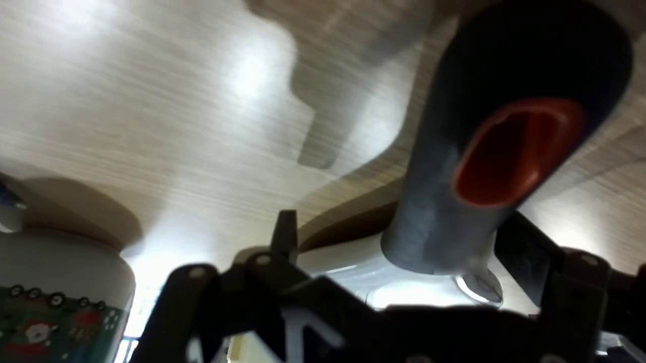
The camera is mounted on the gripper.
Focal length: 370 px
Does the gap between the lens and the handle located at (429,227) exceed 5.5 cm?
1) Yes
2) No
Answer: 1)
What's the depth to pixel (580,224)?
1) 16.8 cm
2) 8.1 cm
3) 35.0 cm
Answer: 1)
I want to know how far pixel (74,338) is from the camera.
1) 42.5 cm
2) 24.1 cm
Answer: 2)
distance from camera to pixel (97,39)?
1) 5.1 cm
2) 1.3 cm
3) 2.6 cm
4) 10.1 cm
Answer: 4)
Which is at a greater distance from the camera, pixel (359,321) or pixel (102,76)?
1) pixel (102,76)
2) pixel (359,321)
Answer: 1)
Guess how far pixel (186,189) is from the lens.
1) 18.3 cm
2) 4.7 cm
3) 9.3 cm
Answer: 1)
camera to pixel (426,50) distance pls
1) 4.9 cm
2) 17.1 cm
3) 2.6 cm
4) 9.2 cm
Answer: 4)
Can you measure the handle located at (429,227) to pixel (97,39)?
1) 10.9 cm
2) 23.7 cm
3) 51.4 cm
4) 5.0 cm
Answer: 1)
